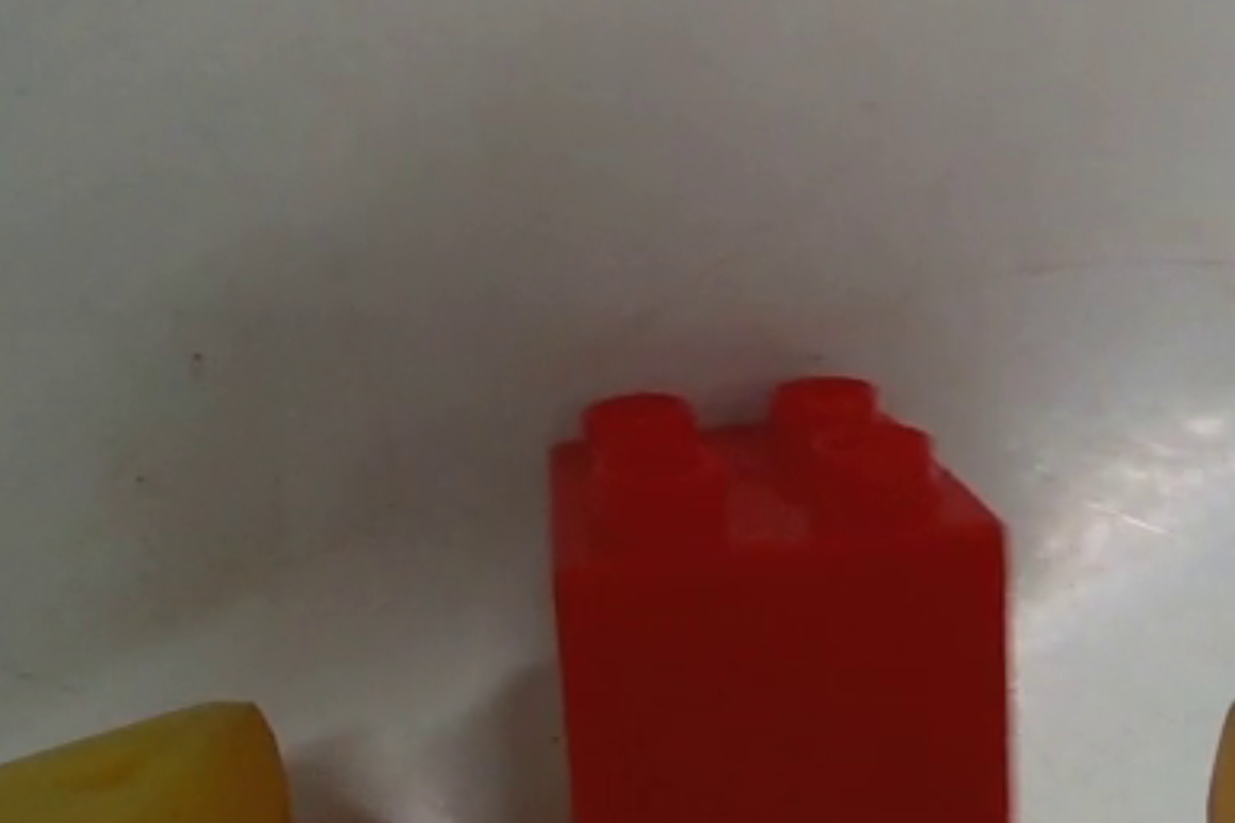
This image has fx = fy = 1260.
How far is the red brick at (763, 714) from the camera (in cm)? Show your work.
Real span ≈ 3.1 cm
Opposite edges: (565, 733), (1010, 692)
Apparent span = √((1010 - 565)² + (733 - 692)²) = 447 px
Depth = focal length × real span / apparent span = 1260 × 3.1 / 447 = 8.7 cm
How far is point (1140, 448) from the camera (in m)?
0.122
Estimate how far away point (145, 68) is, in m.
0.103
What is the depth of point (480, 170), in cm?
10.8
